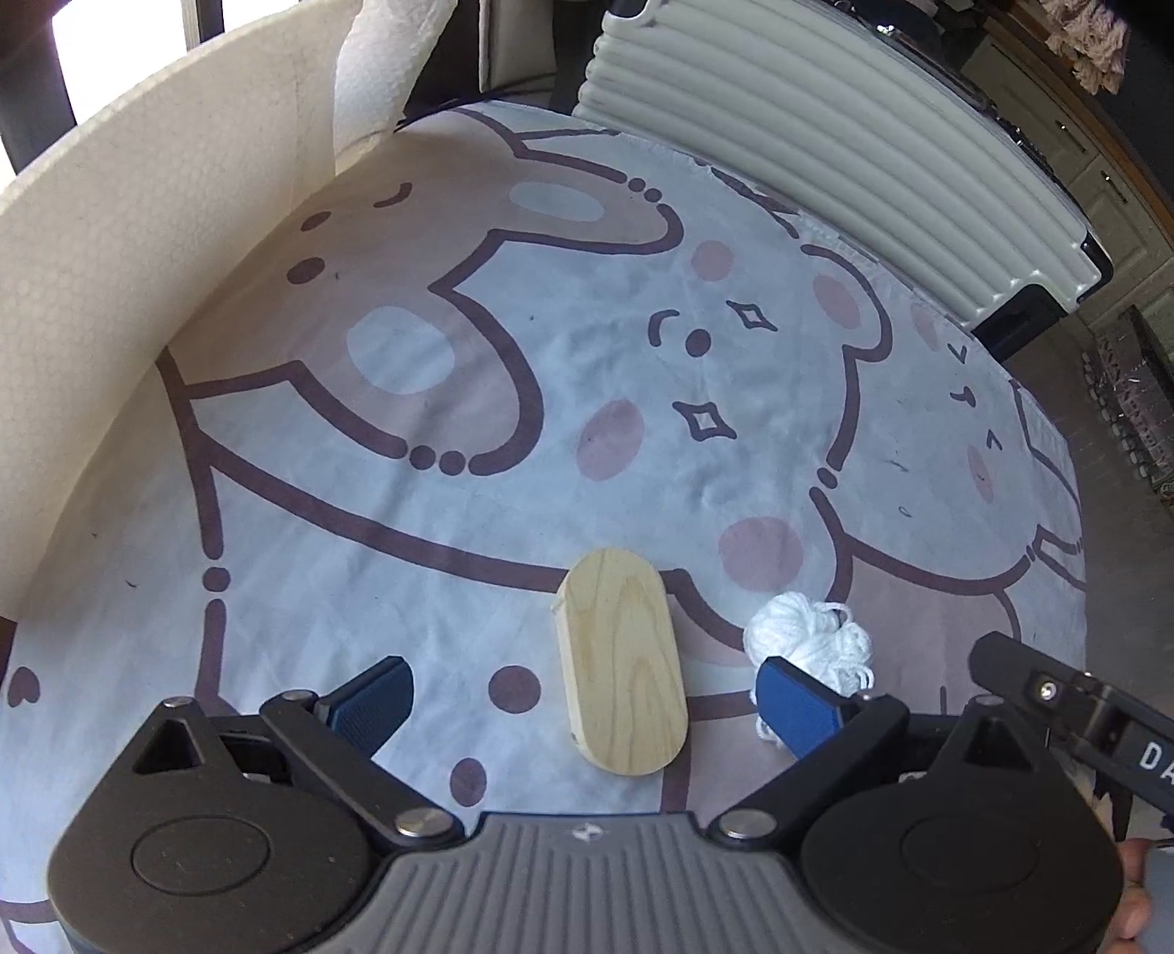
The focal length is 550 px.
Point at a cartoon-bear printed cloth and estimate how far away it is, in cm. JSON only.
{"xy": [532, 339], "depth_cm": 27.9}
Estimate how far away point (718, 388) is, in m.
0.296
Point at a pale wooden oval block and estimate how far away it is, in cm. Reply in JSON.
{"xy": [621, 664], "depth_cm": 21.0}
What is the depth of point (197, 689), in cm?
18.7
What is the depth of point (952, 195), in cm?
30.4
